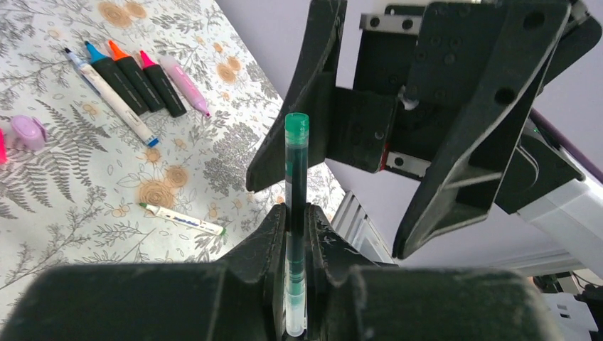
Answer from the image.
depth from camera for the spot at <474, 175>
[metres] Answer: 0.144 metres
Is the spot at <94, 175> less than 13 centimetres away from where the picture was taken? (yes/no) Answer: No
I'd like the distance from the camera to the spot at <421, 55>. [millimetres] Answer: 162 millimetres
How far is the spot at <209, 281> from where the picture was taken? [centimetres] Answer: 3.3 centimetres
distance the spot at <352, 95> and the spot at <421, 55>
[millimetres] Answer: 46 millimetres
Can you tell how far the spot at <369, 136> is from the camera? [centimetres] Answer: 19.4 centimetres
